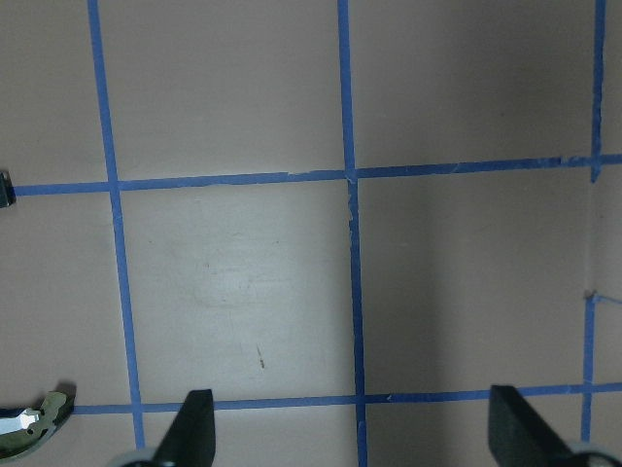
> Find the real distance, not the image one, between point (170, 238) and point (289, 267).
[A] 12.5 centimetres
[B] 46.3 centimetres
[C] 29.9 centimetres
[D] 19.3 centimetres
A
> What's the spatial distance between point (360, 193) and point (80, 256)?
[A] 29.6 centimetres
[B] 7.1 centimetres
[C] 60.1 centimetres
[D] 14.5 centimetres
A
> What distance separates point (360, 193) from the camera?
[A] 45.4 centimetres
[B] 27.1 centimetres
A
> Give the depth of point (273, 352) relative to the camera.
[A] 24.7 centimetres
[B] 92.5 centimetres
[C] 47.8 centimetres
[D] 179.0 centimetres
C
